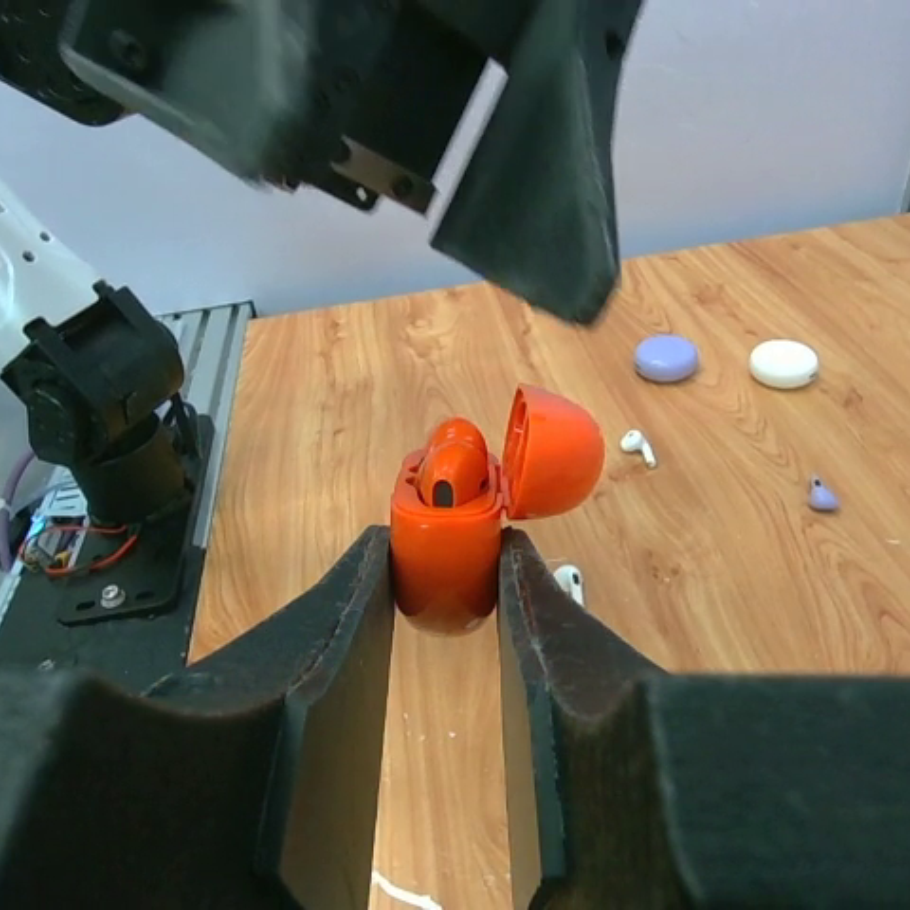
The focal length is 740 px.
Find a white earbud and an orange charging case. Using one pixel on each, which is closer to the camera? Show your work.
White earbud: pixel (634, 440), depth ~ 50.9 cm
Orange charging case: pixel (454, 493), depth ~ 12.8 cm
Depths: 12.8 < 50.9
Answer: orange charging case
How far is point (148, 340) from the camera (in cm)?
43.0
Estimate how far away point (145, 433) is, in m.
0.457
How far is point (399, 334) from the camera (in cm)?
67.7
